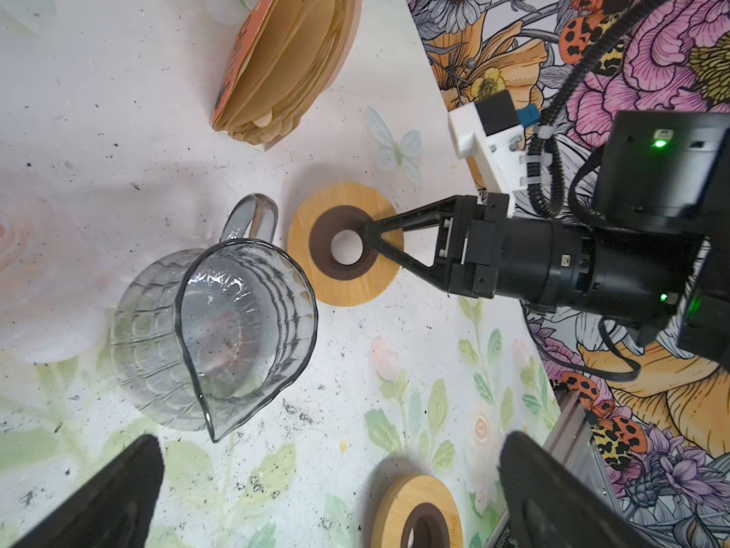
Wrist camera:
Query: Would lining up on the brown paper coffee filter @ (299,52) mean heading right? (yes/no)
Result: no
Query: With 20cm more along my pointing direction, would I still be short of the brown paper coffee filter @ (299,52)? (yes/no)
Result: yes
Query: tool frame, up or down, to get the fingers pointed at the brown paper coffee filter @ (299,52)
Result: up
